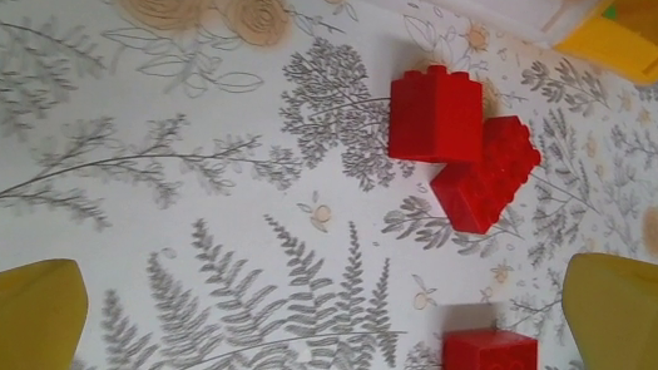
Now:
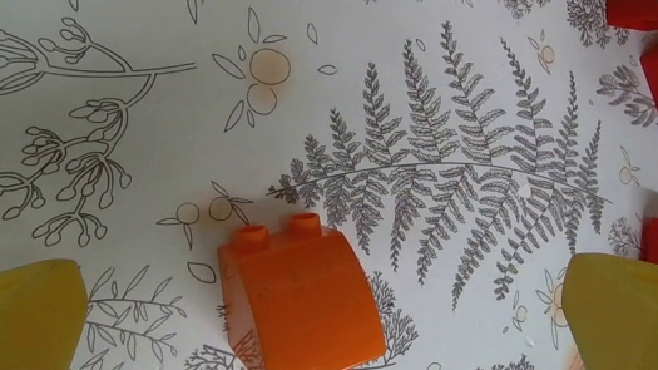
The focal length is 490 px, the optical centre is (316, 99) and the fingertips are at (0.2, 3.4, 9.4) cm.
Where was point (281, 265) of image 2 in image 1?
out of view
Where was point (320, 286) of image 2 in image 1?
out of view
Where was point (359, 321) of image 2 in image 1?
out of view
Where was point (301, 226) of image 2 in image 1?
out of view
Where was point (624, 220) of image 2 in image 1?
[422, 343]
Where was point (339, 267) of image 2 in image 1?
out of view
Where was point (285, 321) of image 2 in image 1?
out of view
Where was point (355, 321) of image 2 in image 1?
out of view
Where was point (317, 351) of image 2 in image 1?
out of view
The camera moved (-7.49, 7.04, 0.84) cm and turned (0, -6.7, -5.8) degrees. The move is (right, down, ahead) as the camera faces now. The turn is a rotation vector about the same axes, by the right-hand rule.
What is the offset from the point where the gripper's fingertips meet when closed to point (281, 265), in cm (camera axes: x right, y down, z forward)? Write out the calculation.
In image 1: out of view, so can't triangulate
Estimated depth ≈ 12.3 cm
Right of the camera = (x - centre x) × depth / focal length = (281 - 316) × 12.3 / 490 = -0.9 cm
Down from the camera = (y - centre y) × depth / focal length = (265 - 99) × 12.3 / 490 = 4.2 cm
Offset = (right, down, depth) - fingertips = (-0.9, 4.2, 12.3) - (0.2, 3.4, 9.4) = (-1.1, 0.8, 2.9) cm
Between the fingers? no
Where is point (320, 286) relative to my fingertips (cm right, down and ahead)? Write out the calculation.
In image 1: out of view, so can't triangulate
Estimated depth ≈ 12.1 cm
Right of the camera = (x - centre x) × depth / focal length = (320 - 316) × 12.1 / 490 = 0.1 cm
Down from the camera = (y - centre y) × depth / focal length = (286 - 99) × 12.1 / 490 = 4.6 cm
Offset = (right, down, depth) - fingertips = (0.1, 4.6, 12.1) - (0.2, 3.4, 9.4) = (-0.1, 1.2, 2.7) cm
Between the fingers? no
